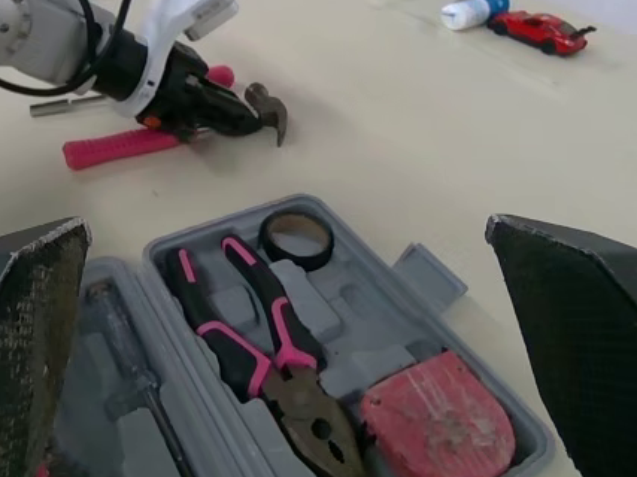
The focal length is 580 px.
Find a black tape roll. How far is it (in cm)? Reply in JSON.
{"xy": [290, 222], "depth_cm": 35.6}
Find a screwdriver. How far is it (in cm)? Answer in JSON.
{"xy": [105, 298], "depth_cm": 31.5}
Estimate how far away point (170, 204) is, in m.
0.39
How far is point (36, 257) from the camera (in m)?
0.08
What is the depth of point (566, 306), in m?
0.08
